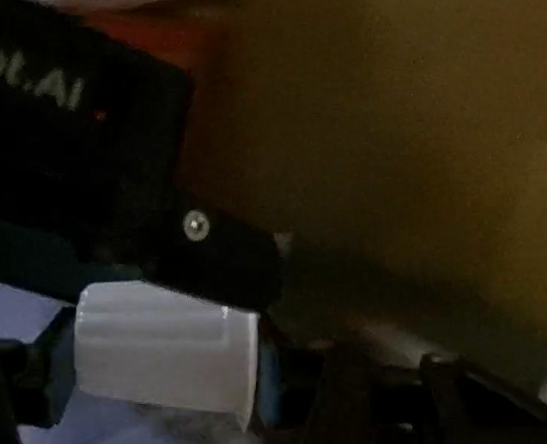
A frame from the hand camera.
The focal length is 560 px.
What's the z-distance of the spot at pixel (531, 82) from the camera, in centimetres? Number only.
32.2

Tell me how far into the scene the spot at pixel (231, 180) sits, measured from the camera. Report lengths in centimetres. Number only.
45.5

Compute the depth of the cup @ (167, 355) in camera coordinates. Report lengths in centimetres. Number only.
12.4

Could you estimate how far the spot at pixel (427, 163) is from the camera, in centimetres? Number only.
37.3

How far away does the spot at pixel (458, 280) sit from the point where this was shot, in centimetres? Number only.
38.1

